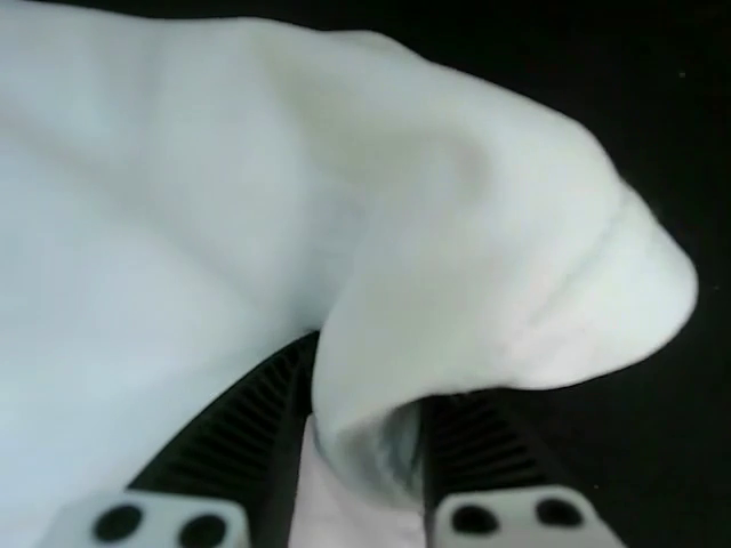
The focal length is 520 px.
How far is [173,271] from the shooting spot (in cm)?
13.2

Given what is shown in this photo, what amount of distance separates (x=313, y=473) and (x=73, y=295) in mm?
76

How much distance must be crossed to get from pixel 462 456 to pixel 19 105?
0.418 feet

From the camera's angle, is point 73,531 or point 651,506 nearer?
point 73,531

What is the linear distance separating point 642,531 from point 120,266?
0.490 ft

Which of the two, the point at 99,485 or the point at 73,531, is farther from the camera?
the point at 99,485

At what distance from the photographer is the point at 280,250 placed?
13.4 cm

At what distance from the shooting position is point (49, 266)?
0.424 feet

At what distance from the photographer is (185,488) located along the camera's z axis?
0.310 ft

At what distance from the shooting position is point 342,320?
0.133 m

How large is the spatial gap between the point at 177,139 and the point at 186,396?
0.065 m

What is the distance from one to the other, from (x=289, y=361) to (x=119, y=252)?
0.051 m

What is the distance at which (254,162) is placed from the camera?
0.129m

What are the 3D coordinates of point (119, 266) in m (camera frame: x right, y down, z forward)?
(-0.060, 0.000, 0.131)

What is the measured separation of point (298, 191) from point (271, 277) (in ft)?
0.077

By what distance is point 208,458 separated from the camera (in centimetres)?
10.1

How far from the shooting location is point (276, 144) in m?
0.129

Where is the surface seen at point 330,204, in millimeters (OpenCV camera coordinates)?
(-7, -16, 133)

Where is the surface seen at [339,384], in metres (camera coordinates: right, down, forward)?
(-0.005, 0.030, 0.130)

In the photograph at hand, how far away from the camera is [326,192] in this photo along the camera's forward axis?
0.133 meters

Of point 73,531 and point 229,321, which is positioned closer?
point 73,531
